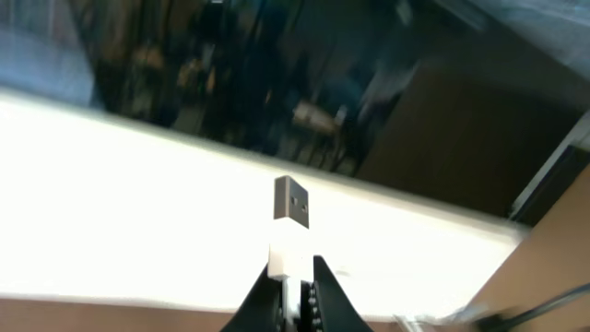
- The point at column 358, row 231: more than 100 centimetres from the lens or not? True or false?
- false
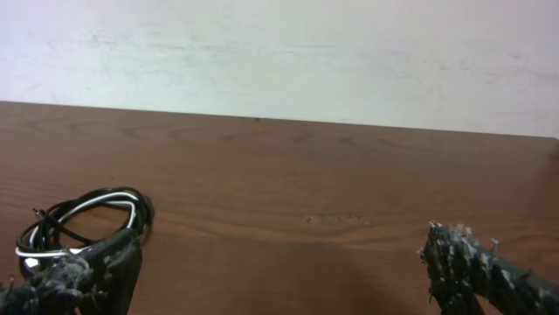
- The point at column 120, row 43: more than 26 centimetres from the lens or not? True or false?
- true
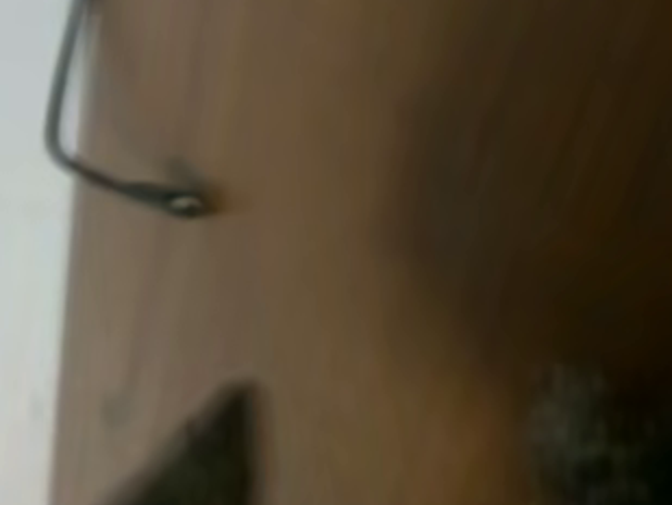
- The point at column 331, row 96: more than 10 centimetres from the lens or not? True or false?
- true
